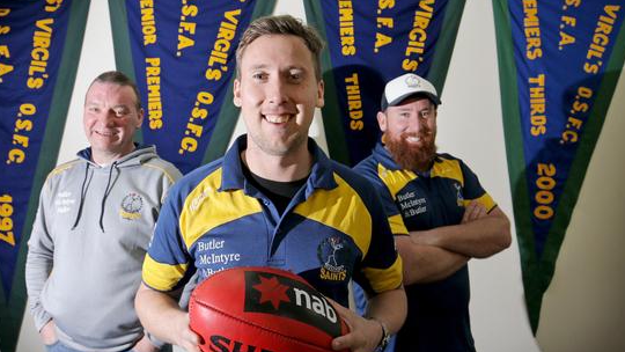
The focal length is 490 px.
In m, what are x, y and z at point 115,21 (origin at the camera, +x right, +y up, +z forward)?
(-0.90, 0.71, 2.21)

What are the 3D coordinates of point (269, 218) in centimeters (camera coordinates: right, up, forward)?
(-8, -8, 92)

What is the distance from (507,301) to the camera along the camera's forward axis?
225 cm

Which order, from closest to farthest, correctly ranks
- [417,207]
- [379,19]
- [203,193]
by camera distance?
[203,193], [417,207], [379,19]

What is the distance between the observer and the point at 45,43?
7.29 feet

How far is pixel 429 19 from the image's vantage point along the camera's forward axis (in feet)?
7.15

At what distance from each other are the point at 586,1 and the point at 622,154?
0.70 metres

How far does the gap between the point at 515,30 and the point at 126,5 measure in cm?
175

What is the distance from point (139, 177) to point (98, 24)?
43.4 inches

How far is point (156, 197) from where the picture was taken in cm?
150

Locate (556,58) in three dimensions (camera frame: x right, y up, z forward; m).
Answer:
(1.07, 0.52, 2.20)

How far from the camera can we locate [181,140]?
86.0 inches

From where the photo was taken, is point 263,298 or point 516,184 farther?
point 516,184

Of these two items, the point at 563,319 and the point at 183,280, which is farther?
the point at 563,319

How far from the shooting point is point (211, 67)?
2.17 m

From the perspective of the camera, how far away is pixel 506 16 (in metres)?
2.22

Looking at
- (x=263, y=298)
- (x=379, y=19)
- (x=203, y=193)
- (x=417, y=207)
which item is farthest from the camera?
(x=379, y=19)

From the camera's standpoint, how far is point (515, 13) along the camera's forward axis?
7.25 ft

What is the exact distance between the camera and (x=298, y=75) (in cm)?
91

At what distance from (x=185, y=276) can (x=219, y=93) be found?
1.32 m

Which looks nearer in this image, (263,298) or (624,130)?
(263,298)

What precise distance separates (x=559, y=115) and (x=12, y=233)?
2.56 metres

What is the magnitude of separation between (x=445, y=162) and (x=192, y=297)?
3.54 ft
